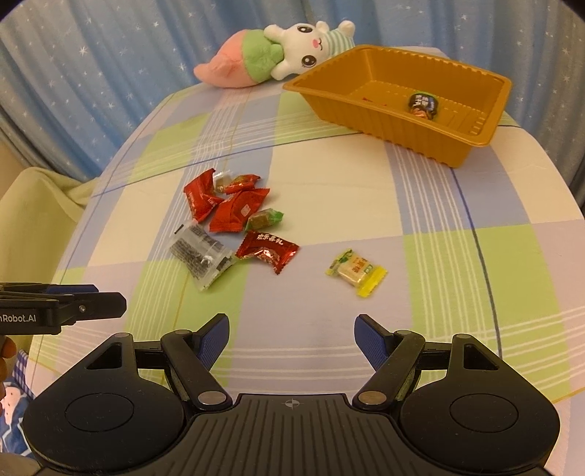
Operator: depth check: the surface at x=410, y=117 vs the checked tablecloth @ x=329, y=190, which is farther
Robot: the checked tablecloth @ x=329, y=190
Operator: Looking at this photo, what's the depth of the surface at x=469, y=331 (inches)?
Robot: 6.9 in
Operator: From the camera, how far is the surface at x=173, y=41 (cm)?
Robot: 57.4 cm
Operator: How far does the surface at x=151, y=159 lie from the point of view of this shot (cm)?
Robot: 46.0 cm
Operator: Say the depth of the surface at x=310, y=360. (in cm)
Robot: 20.1 cm
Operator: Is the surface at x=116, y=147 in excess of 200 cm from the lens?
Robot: no
